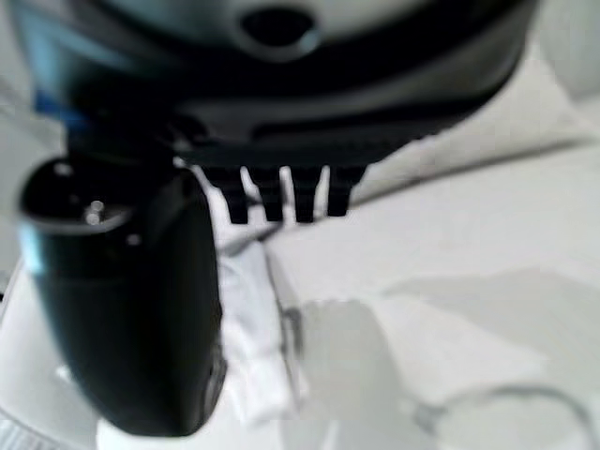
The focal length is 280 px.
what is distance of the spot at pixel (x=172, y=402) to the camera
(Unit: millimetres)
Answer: Approximately 70 millimeters
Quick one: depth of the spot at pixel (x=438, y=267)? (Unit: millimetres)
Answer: Approximately 254 millimeters
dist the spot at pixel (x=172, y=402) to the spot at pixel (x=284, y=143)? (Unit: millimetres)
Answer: Approximately 68 millimeters
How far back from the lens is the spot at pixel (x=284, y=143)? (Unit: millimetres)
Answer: Approximately 65 millimeters
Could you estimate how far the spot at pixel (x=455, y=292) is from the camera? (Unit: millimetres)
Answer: Approximately 233 millimeters
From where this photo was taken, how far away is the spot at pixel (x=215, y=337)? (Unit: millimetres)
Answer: Approximately 88 millimeters
